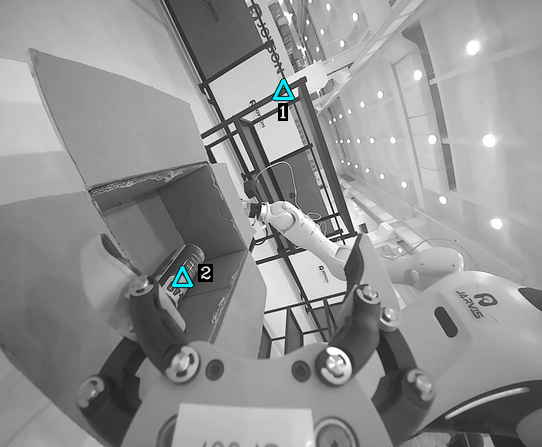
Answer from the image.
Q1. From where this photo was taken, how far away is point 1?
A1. 87.1 centimeters

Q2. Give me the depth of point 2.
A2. 37.3 centimeters

